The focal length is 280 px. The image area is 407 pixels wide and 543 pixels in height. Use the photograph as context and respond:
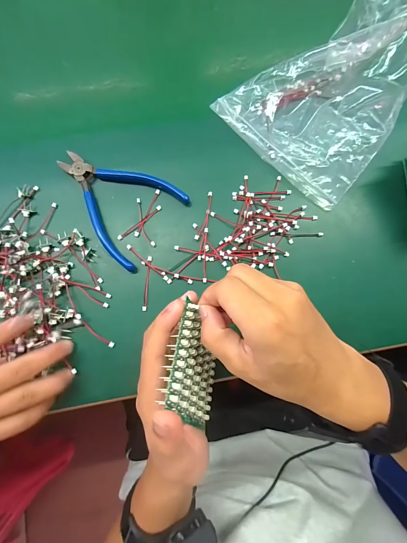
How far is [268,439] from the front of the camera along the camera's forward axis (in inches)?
14.82

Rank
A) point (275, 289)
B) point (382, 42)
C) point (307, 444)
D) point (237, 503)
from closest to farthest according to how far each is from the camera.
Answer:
point (275, 289), point (382, 42), point (237, 503), point (307, 444)

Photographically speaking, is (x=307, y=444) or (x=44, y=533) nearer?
(x=307, y=444)

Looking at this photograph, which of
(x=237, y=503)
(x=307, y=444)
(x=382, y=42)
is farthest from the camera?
(x=307, y=444)

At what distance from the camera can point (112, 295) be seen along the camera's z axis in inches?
11.88

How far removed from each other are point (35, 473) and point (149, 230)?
0.932 meters

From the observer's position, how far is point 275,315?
160mm

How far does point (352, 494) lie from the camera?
1.061 feet

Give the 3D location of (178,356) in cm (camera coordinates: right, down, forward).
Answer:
(-1.6, 5.9, 19.0)

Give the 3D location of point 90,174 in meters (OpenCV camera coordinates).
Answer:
(-0.123, -0.106, 0.321)

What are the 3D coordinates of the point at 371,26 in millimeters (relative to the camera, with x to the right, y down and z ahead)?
(171, -244, 280)

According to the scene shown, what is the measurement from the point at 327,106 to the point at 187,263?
23.3 centimetres

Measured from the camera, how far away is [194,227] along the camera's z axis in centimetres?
30.8

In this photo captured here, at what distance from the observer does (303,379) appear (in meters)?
0.171

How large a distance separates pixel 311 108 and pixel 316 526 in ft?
1.534

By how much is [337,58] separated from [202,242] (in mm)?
245

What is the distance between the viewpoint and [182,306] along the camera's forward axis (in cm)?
20.6

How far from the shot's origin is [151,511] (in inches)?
9.00

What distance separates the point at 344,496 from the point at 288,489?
0.070 m

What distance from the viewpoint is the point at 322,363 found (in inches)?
6.91

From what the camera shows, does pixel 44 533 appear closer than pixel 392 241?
No

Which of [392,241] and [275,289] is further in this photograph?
[392,241]
